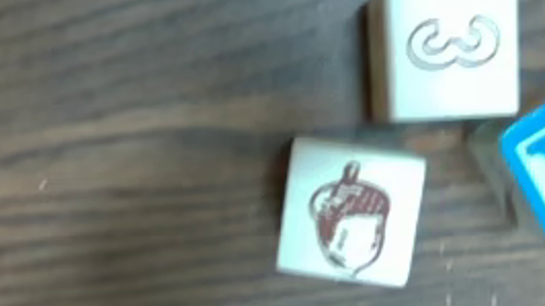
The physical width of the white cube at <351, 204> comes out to 2.9cm.
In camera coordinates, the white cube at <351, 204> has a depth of 14.9cm.
